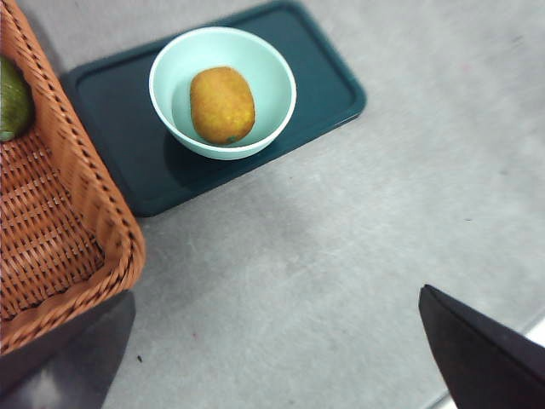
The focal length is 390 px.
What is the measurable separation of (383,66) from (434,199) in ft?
0.53

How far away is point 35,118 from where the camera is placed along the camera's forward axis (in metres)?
0.32

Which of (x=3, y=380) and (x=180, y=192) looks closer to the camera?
(x=3, y=380)

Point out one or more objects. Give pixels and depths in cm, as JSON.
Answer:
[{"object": "plate", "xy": [332, 81], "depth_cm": 41.1}, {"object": "orange fruit", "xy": [222, 104], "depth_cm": 33.0}, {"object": "mint-teal bowl", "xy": [272, 60], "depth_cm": 35.2}]

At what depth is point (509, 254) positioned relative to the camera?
377 millimetres

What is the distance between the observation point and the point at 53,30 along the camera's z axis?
380 mm

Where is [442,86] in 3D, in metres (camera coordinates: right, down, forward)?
(0.183, -0.133, 0.435)

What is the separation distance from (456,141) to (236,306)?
285 mm

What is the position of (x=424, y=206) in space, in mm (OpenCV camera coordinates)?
(142, 1, 380)

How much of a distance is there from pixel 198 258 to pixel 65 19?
279mm

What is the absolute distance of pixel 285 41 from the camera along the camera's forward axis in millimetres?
421

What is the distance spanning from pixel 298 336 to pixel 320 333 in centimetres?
1.9

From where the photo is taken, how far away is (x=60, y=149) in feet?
0.98

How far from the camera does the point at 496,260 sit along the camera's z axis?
372 millimetres

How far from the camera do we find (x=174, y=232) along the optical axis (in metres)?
0.33

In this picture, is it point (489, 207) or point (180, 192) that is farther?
point (489, 207)

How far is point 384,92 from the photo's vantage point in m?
0.42

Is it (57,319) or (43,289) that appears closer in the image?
(57,319)
